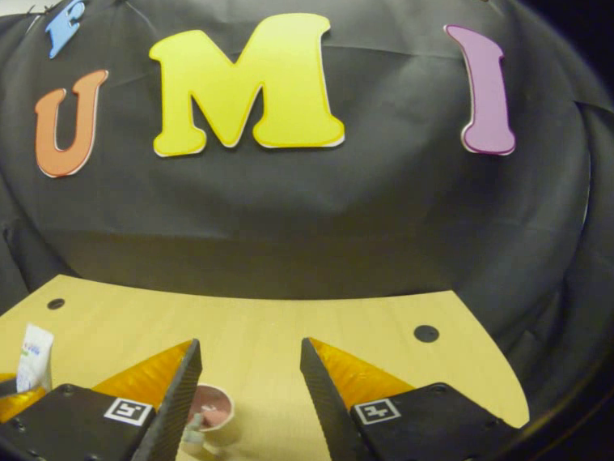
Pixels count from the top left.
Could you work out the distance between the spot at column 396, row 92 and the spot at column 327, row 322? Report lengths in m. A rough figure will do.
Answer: 0.46m
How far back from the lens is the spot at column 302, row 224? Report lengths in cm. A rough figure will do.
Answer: 45cm
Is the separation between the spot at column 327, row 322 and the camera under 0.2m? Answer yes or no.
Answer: no
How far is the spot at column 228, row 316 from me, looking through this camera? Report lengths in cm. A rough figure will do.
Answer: 45cm
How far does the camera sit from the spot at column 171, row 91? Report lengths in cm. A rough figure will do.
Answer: 39cm
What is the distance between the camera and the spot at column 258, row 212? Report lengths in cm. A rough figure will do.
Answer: 44cm
